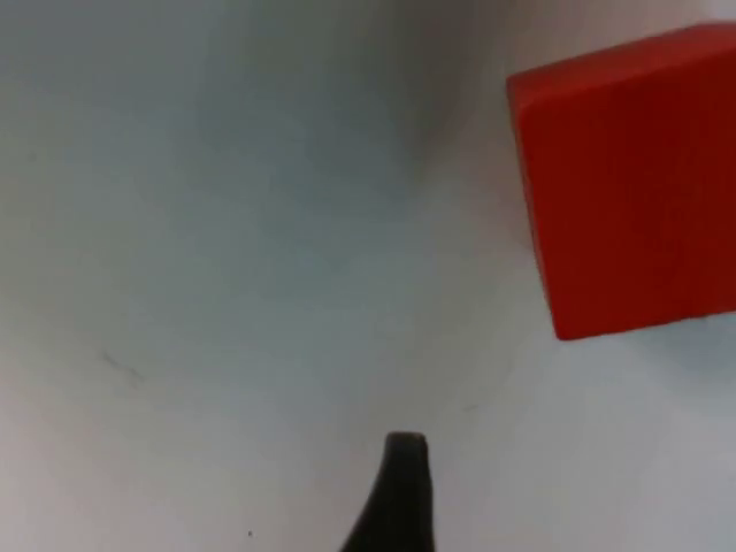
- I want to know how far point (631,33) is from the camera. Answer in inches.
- Looks like 6.7 inches.
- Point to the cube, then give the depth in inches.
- (631,185), 5.2 inches
